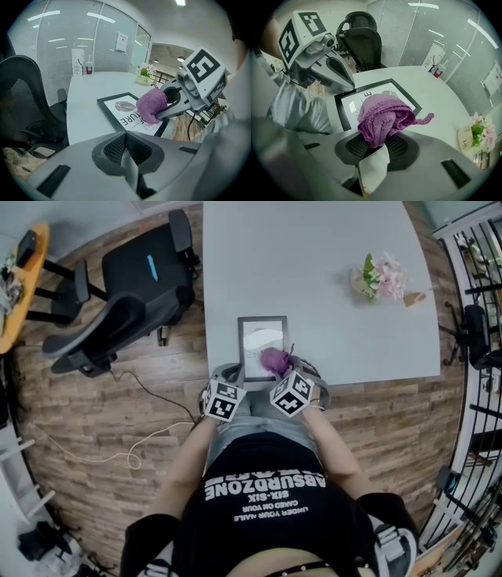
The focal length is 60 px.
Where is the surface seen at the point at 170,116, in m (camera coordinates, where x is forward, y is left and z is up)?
(0.130, -0.117, -0.042)

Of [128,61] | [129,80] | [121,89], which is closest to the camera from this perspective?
[121,89]

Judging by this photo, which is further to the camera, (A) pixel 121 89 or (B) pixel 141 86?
(B) pixel 141 86

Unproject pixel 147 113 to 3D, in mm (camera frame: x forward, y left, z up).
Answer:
(135, -52, -29)

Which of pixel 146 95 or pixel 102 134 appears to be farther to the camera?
pixel 146 95

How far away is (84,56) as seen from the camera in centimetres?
86.9

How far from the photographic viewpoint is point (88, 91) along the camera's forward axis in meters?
0.262

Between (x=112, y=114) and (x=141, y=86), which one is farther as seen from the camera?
(x=141, y=86)

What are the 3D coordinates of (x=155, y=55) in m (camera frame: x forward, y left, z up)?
(3.241, -2.069, 3.096)

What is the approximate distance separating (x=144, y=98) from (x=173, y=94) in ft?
0.315

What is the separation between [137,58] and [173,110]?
2314 mm

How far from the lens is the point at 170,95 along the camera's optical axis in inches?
6.10

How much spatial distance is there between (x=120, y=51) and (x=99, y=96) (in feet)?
5.531

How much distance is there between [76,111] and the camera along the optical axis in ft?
0.477

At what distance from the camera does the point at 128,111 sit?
0.175m

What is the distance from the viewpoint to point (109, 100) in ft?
0.687

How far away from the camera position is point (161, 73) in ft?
6.849

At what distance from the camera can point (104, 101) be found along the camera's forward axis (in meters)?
0.196

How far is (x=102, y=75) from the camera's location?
0.599m

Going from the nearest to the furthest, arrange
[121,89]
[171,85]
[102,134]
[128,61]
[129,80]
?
[102,134], [171,85], [121,89], [129,80], [128,61]

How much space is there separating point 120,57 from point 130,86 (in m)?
1.483

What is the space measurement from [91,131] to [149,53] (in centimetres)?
297.8

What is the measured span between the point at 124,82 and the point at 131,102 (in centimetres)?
30.9
